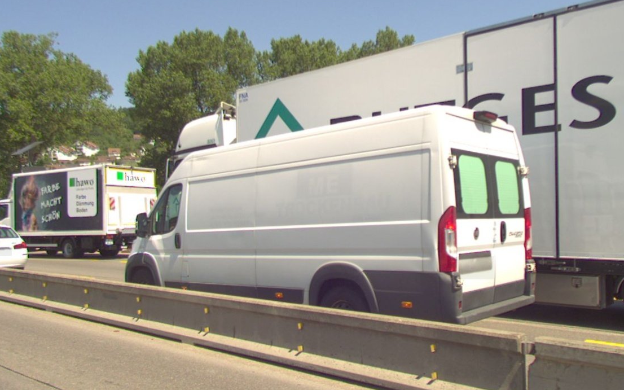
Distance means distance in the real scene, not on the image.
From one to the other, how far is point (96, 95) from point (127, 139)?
1029 cm

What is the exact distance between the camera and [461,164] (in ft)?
16.8

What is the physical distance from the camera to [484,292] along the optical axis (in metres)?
4.90

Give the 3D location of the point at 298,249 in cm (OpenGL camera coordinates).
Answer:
(-14, -60, -639)

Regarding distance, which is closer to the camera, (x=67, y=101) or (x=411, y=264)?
(x=411, y=264)

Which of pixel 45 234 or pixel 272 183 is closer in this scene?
pixel 272 183

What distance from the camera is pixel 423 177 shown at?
5.33 m

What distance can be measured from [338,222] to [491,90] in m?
3.51

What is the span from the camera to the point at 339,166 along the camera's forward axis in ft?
19.9

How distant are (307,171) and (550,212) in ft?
9.14

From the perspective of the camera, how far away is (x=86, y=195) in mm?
22304

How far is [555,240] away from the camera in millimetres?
6356

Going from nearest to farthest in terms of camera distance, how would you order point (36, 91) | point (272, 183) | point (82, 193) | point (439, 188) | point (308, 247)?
point (439, 188) < point (308, 247) < point (272, 183) < point (82, 193) < point (36, 91)

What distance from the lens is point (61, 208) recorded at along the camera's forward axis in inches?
910

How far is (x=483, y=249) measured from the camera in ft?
16.4

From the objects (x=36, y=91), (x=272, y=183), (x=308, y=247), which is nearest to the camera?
(x=308, y=247)

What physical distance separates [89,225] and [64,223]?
1.51 m

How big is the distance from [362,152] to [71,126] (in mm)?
64102

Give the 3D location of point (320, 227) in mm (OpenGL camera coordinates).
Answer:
(94, -348, -6151)

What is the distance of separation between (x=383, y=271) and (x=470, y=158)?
4.58 ft

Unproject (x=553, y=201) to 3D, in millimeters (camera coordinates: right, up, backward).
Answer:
(2752, -73, -6330)

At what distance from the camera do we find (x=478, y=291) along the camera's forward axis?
494 centimetres

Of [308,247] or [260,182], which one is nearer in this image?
[308,247]
